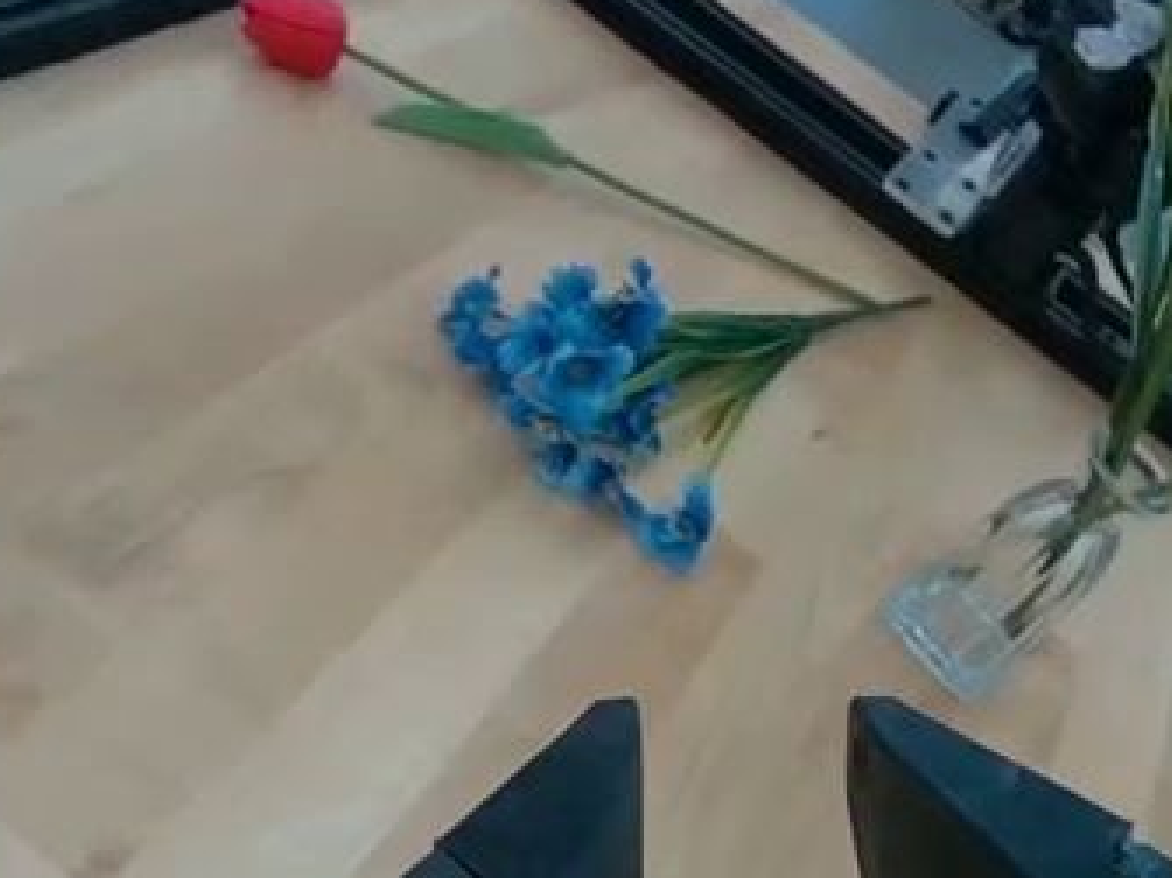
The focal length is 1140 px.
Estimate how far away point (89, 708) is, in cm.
31.3
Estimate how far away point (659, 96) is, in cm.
63.7
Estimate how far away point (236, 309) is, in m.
0.417
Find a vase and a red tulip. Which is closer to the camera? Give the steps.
Vase: pixel (984, 603), depth ≈ 43.3 cm
Red tulip: pixel (292, 19), depth ≈ 49.5 cm
Comparison: 43.3 < 49.5
Closer to the camera: vase
